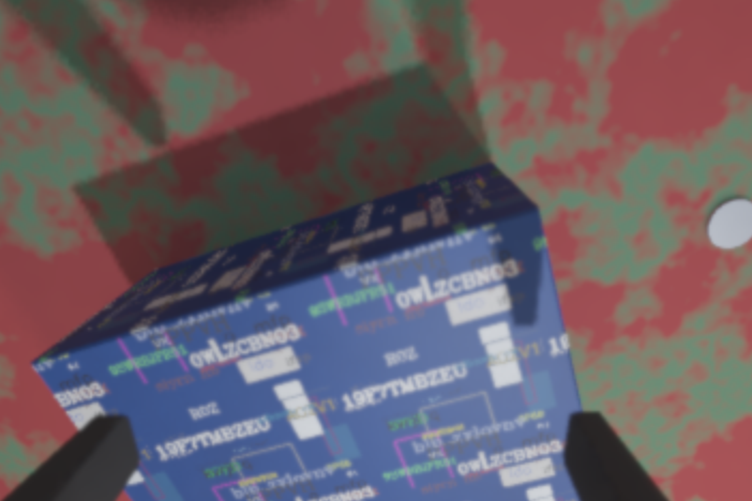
How far left or right should I steer the arm to line up with the coin? I need it in millimeters. Just the number. Positive means right.
=> +131
how much do we shift the wrist sideways to center the fingers on the box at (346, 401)
I need it in millimeters. Just the number. Use signs: + is right.
=> -5
